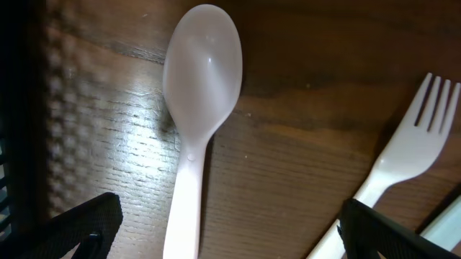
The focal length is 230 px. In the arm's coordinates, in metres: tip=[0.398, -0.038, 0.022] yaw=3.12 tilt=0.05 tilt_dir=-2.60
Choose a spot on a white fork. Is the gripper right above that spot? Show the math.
White fork: pixel (412, 150)
Where the gripper would land: (225, 167)
Offset right in the picture ≈ 0.089 m
Offset up in the picture ≈ 0.017 m
Picture right, in the arm's axes = (cos(yaw), sin(yaw)) = (cos(3.12), sin(3.12)) = (-1.000, 0.022)
Picture up, in the arm's axes = (-sin(yaw), cos(yaw)) = (-0.022, -1.000)
Move = offset right × picture right + offset up × picture up = 0.089 × (-1.000, 0.022) + 0.017 × (-0.022, -1.000) = (-0.089, -0.015) m
Target = tip + move = (0.398, -0.038) + (-0.089, -0.015) = (0.309, -0.053) m
Distance to move = √((-0.089)² + (-0.015)²) = 0.090 m
Lined up (within 0.02 m)? 0.090 ≥ 0.02, so no
